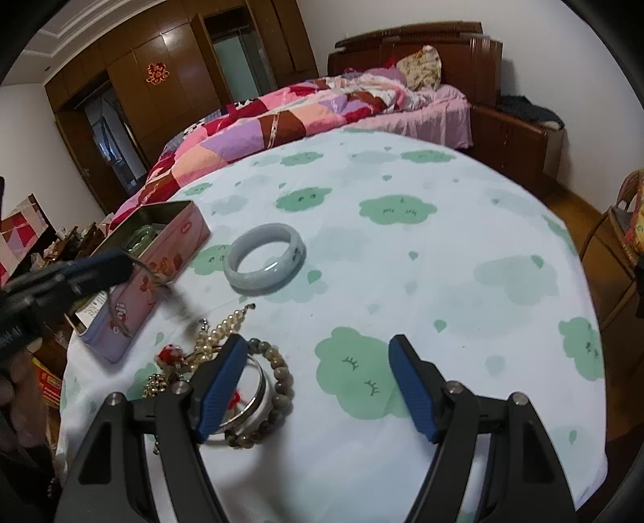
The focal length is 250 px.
- The point at (x=366, y=469) — depth? Roughly is fine.
- Seen from the camera, the point at (x=366, y=469) lies at a depth of 3 in.
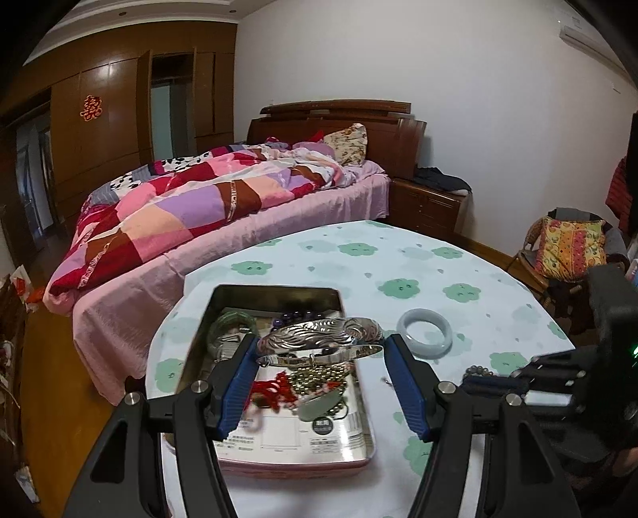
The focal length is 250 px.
- The point at (x=339, y=114) — depth? Roughly is fine.
- Seen from the camera, the point at (x=339, y=114) lies at a depth of 70 in.
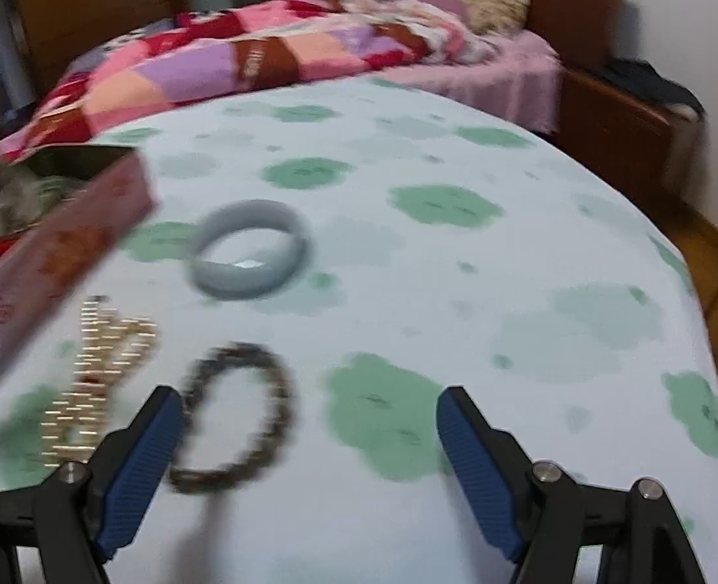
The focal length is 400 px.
- The point at (x=131, y=61) — depth? Roughly is fine.
- Seen from the camera, the point at (x=131, y=61) lies at a depth of 34 in.
